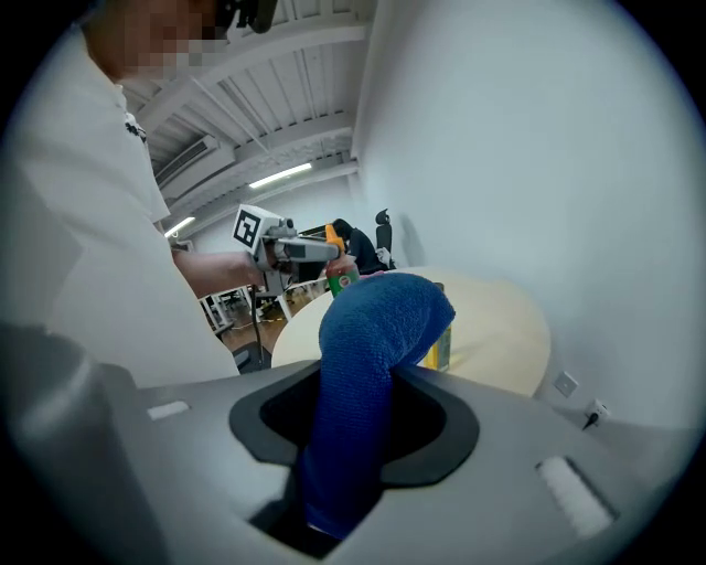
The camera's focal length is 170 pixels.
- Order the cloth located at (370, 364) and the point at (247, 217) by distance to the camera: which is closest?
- The cloth located at (370, 364).
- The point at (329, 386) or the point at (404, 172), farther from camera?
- The point at (404, 172).
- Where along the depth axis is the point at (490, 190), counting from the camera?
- Approximately 58 cm.
